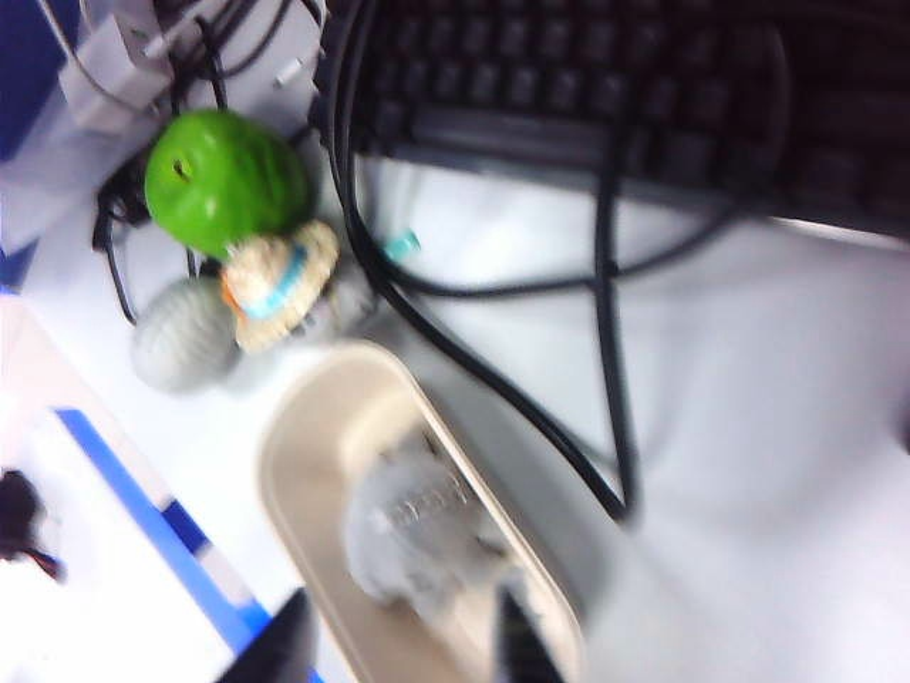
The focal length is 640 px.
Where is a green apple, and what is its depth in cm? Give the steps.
Location: (225, 181)
Endpoints: (149, 211), (289, 148)
Size in the image = sqrt((289 - 149)^2 + (211 - 148)^2) = 154 px
True size ≈ 8.1 cm
Distance from the camera = focal length * true size / size in the image = 640 * 8.1 / 154 = 33.7 cm
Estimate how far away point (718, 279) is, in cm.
26.7
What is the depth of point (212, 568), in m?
0.42
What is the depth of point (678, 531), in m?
0.27
